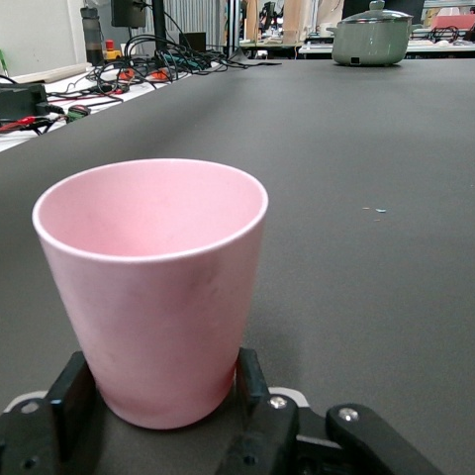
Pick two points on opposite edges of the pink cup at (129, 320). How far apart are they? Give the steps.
Real size: about 9.6 cm
Edges: (114, 412), (158, 159)
Size in pixels = sqrt((158 - 114)^2 + (412 - 159)^2) = 257 px
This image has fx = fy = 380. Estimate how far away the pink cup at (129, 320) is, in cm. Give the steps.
Depth = focal length * real size / size in pixels = 380 * 9.6 / 257 = 14.2 cm
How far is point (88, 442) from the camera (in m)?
0.139
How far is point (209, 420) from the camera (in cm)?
14.6
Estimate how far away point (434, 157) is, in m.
0.414
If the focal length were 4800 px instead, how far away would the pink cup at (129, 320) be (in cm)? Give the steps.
Depth = focal length * real size / size in pixels = 4800 * 9.6 / 257 = 179.3 cm
